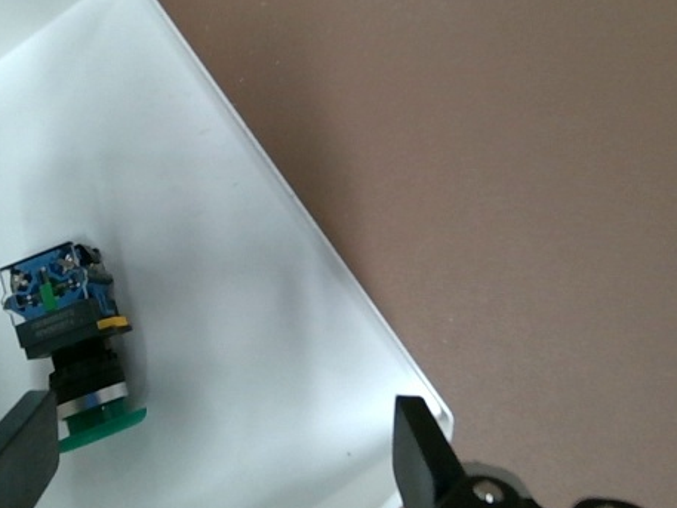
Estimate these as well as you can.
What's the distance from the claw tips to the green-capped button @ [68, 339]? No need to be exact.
0.09 m.
